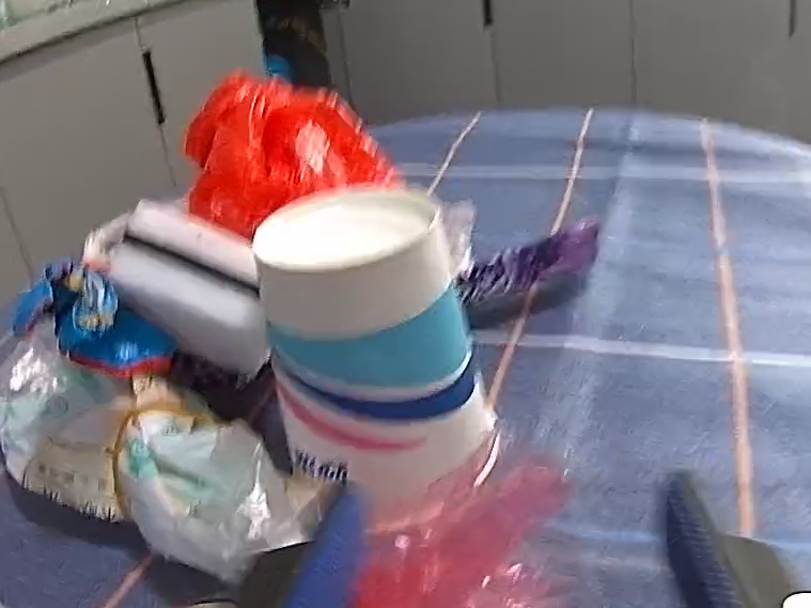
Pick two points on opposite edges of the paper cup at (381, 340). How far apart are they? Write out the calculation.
Actual size ~ 5.4 cm
Edges: (274, 368), (465, 319)
Size in the image = sqrt((465 - 274)**2 + (368 - 319)**2) = 197 px
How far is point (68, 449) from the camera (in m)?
0.176
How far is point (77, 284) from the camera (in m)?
0.156
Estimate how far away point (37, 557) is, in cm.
17.1
